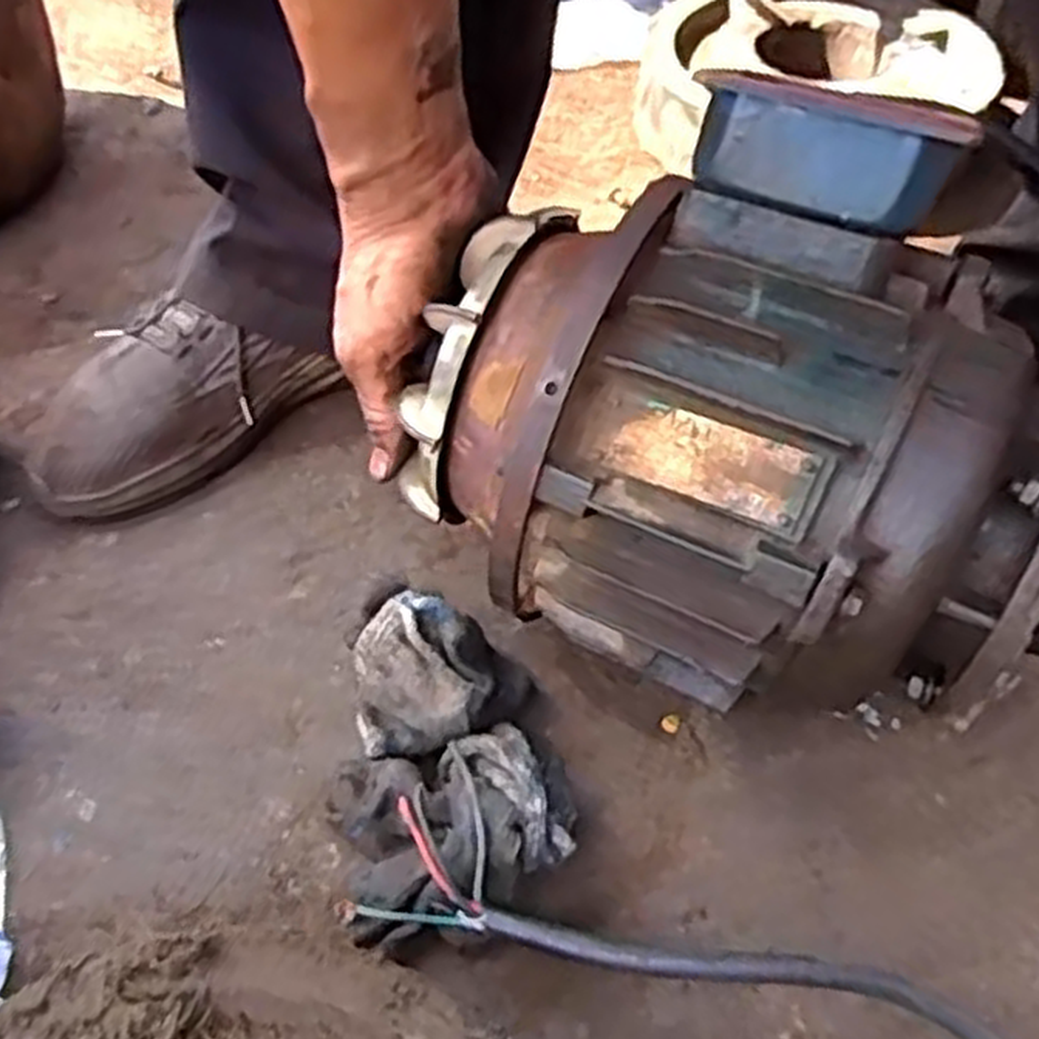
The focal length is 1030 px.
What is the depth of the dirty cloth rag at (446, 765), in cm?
44.2
